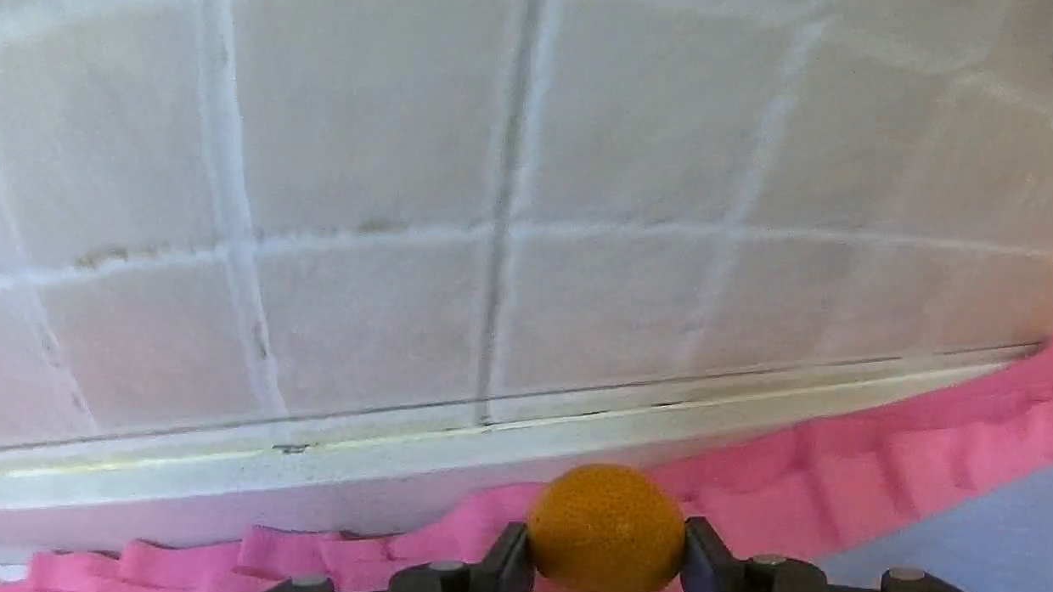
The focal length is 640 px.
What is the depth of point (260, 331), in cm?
17.1
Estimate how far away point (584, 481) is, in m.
0.142
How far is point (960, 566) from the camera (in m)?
0.253
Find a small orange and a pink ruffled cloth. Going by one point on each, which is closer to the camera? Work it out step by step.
Small orange: pixel (605, 534), depth ~ 13.5 cm
Pink ruffled cloth: pixel (823, 485), depth ~ 26.5 cm
Depths: 13.5 < 26.5
Closer to the camera: small orange
